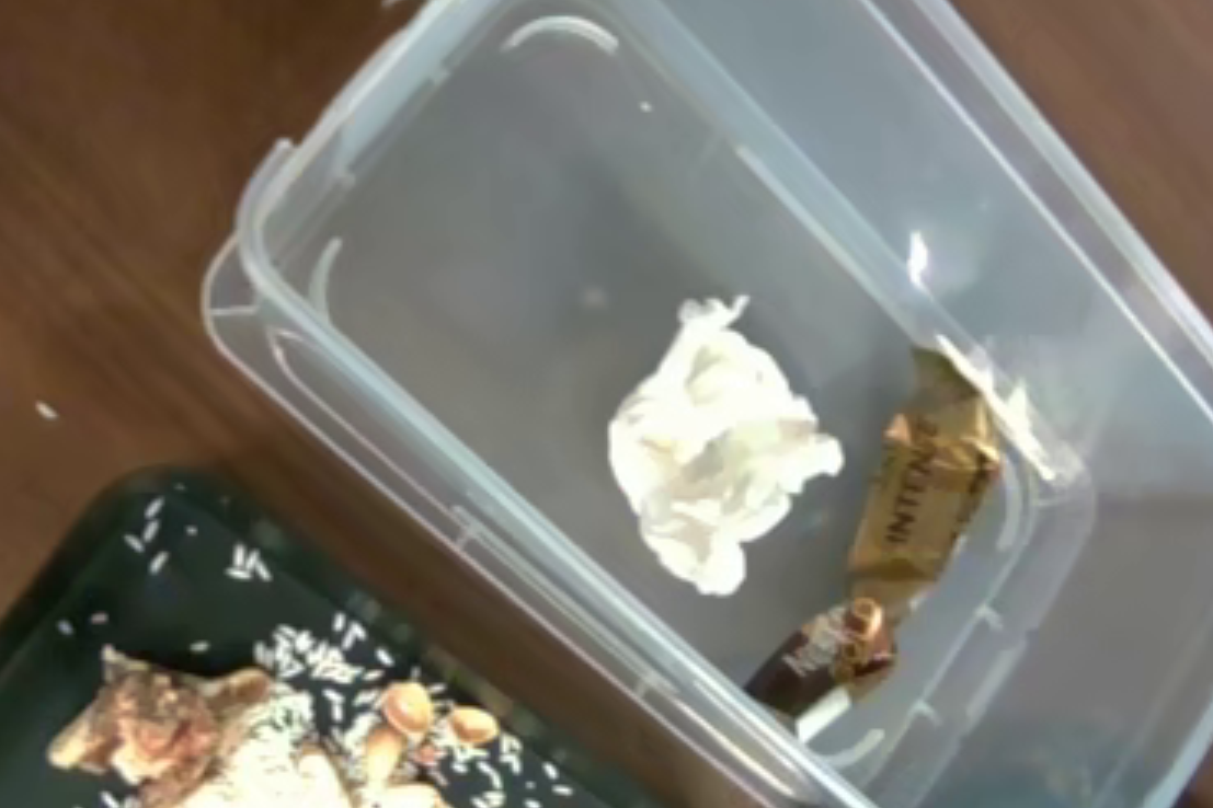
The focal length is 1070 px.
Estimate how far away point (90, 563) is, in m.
0.320
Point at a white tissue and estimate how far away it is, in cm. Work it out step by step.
Position in the image: (721, 445)
Edges: (629, 498), (793, 394)
Span in the image = √((793 − 629)² + (498 − 394)²) = 194 px
True span ≈ 6.7 cm
Distance from the camera = focal length × true span ÷ span in the image = 1070 × 6.7 ÷ 194 = 37.0 cm
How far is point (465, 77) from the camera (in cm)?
35.5
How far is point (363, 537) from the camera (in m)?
0.350
